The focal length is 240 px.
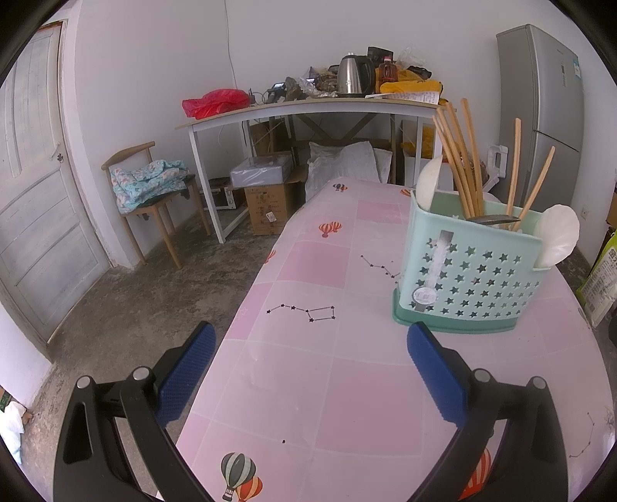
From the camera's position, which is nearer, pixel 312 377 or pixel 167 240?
pixel 312 377

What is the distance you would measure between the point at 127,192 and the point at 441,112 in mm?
1210

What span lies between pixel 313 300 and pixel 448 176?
1567mm

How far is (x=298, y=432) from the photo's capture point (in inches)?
6.36

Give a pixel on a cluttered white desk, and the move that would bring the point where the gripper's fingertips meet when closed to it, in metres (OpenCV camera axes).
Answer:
(308, 107), offset (0.000, -0.585, 0.601)

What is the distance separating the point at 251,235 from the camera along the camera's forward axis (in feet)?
4.357

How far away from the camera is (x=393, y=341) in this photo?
23.0cm

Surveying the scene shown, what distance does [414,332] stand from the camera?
0.093 m

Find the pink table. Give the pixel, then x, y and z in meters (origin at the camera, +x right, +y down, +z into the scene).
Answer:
(327, 386), at (0.017, 0.118, 0.197)

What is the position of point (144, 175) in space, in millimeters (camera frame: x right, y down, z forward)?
(-832, -424, 928)

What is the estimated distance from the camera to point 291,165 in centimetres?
126.6

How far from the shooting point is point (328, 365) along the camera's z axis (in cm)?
21.6

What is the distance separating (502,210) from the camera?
0.185 meters

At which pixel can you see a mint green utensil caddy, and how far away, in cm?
[466, 277], 18.3 cm

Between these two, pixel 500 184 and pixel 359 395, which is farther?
pixel 500 184

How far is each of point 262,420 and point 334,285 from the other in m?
0.188

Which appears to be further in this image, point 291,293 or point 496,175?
point 496,175

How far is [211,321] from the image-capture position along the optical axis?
844mm

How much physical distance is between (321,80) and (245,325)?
127.7cm

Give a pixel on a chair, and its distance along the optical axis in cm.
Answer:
(165, 232), 101.0 cm

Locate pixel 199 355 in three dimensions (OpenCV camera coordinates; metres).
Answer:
(-0.043, 0.038, 0.081)
